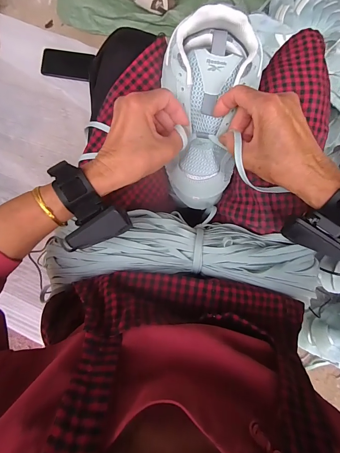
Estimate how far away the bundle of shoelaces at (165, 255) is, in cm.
37.4
